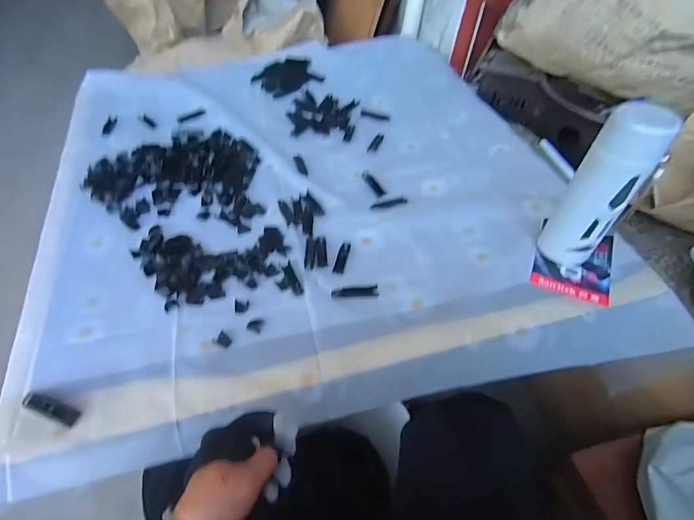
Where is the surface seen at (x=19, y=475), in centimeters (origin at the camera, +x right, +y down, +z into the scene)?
(-36.1, 23.8, 38.5)

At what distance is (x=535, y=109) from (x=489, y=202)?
42.3 cm

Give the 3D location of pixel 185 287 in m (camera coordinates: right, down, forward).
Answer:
(-0.236, 0.041, 0.540)

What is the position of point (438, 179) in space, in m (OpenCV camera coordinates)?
(0.160, -0.142, 0.712)

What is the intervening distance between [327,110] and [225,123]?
0.221 m

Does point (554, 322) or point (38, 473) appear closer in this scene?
point (38, 473)

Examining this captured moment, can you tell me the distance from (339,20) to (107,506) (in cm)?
163.8

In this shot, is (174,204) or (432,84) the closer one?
(174,204)

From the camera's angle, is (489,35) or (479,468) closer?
(479,468)

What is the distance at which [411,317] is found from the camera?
0.522m

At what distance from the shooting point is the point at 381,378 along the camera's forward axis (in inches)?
19.01

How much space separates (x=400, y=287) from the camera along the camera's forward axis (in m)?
0.551

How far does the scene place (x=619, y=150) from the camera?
473 mm

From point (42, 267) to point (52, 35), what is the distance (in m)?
2.017

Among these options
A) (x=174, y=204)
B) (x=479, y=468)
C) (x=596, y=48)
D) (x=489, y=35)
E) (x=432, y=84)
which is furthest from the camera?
(x=489, y=35)

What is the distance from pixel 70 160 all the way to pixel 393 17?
3.507ft

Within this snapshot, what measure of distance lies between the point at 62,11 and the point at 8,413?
2.309 metres

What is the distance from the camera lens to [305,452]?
0.809m

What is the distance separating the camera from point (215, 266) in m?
0.565

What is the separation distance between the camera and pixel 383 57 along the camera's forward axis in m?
0.993

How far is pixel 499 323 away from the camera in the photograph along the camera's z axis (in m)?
0.523

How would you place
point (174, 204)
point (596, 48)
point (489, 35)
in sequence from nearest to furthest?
point (174, 204), point (596, 48), point (489, 35)

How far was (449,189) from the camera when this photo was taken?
69.4 centimetres
